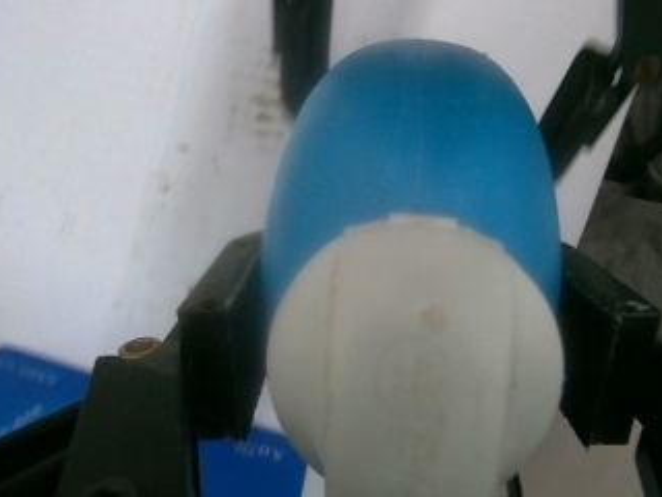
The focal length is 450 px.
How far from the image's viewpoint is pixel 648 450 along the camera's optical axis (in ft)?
0.23

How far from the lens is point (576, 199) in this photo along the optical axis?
309 millimetres

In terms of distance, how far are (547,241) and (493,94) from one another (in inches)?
1.11

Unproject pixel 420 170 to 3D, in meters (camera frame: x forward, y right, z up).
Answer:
(0.071, 0.014, 0.012)

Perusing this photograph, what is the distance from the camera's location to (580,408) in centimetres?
7.8

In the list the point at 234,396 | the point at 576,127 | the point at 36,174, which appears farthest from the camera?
the point at 36,174

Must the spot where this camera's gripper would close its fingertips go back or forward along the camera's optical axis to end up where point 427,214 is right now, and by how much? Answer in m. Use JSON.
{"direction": "back", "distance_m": 0.044}

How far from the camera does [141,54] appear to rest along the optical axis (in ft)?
1.03

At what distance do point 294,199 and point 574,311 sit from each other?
0.178ft

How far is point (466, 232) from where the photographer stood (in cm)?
6.7

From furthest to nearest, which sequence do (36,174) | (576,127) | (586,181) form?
(36,174) > (586,181) > (576,127)

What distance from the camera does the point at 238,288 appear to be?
3.08 inches

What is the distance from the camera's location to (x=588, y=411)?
0.07m

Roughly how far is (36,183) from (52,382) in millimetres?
142

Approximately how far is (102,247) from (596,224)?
0.43m

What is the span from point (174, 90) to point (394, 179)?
0.29 meters

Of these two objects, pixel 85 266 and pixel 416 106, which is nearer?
pixel 416 106

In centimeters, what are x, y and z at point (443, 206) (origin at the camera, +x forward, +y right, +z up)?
(6.9, 1.8, 0.7)

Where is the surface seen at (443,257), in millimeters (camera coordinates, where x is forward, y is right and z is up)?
(62, 16, -1)

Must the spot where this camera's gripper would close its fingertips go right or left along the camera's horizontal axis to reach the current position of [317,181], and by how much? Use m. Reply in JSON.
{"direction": "left", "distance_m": 0.017}

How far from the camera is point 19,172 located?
13.06 inches

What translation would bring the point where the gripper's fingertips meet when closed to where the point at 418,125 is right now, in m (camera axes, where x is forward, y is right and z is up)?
(-0.038, 0.000, 0.028)

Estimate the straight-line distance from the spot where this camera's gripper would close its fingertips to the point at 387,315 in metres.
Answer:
0.06

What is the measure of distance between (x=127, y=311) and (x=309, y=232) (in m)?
0.31

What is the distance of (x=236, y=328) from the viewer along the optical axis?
0.249 feet
